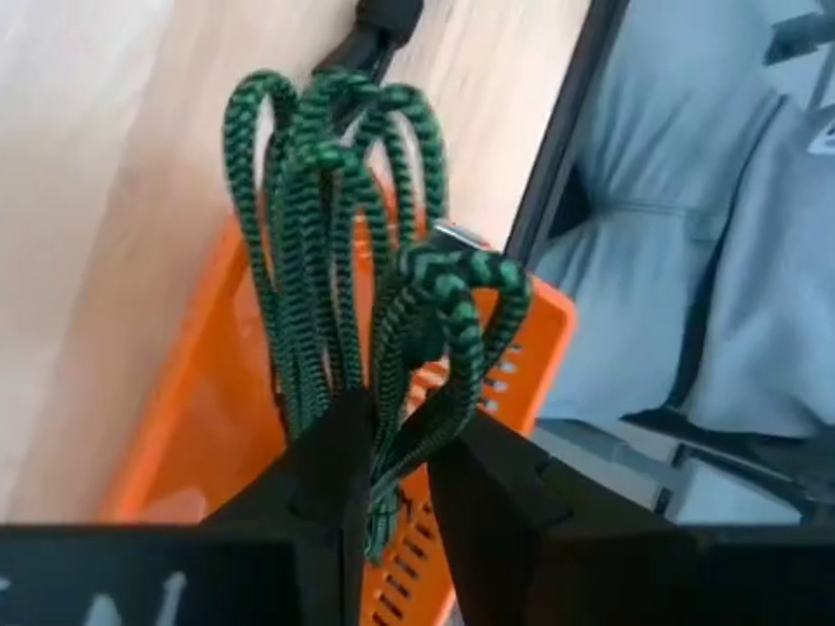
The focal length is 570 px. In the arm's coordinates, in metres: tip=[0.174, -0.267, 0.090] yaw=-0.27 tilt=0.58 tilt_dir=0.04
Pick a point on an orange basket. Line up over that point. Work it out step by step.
Orange basket: pixel (207, 444)
Spot straight below the gripper: (229, 332)
Gap right in the picture: about -0.009 m
Gap up in the picture: about -0.040 m
Picture right, in the arm's axes = (cos(yaw), sin(yaw)) = (cos(-0.27), sin(-0.27)) = (0.964, -0.267)
Picture up, in the arm's axes = (-sin(yaw), cos(yaw)) = (0.267, 0.964)
Move = gap right * picture right + gap up * picture up = -0.009 * (0.964, -0.267) + (-0.040) * (0.267, 0.964) = (-0.019, -0.036) m
Target = tip + move = (0.174, -0.267) + (-0.019, -0.036) = (0.155, -0.303) m
Length of the move = sqrt((-0.019)^2 + (-0.036)^2) = 0.041 m
Lined up before moving (within 0.02 m)? 0.041 >= 0.02, so no
